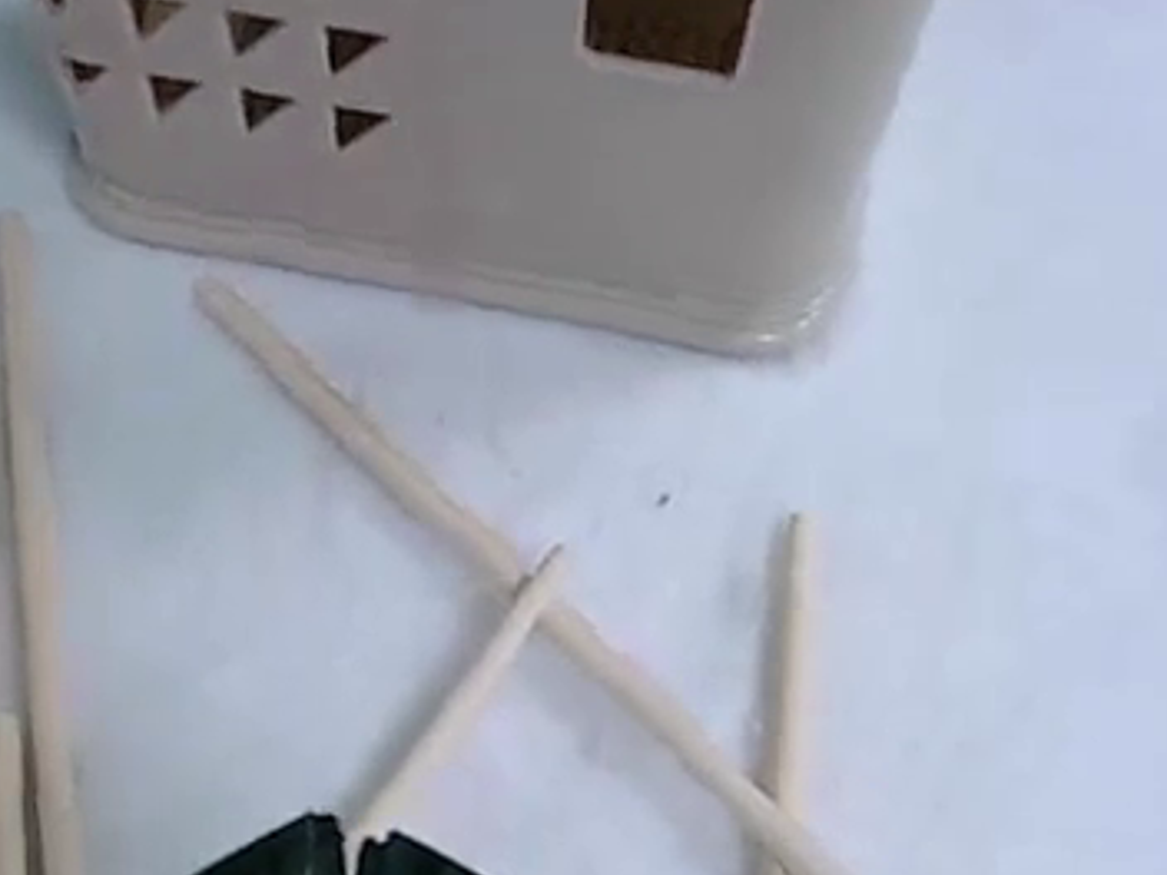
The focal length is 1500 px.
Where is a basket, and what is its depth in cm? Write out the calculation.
Pixel: (445, 91)
Opposite edges: (71, 122), (886, 122)
Apparent size = 886 - 71 = 815 px
Real size: about 13.4 cm
Distance = focal length * real size / apparent size = 1500 * 13.4 / 815 = 24.7 cm
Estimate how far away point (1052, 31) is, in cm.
29.7
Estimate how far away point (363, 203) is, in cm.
25.9
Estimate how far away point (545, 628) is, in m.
0.25
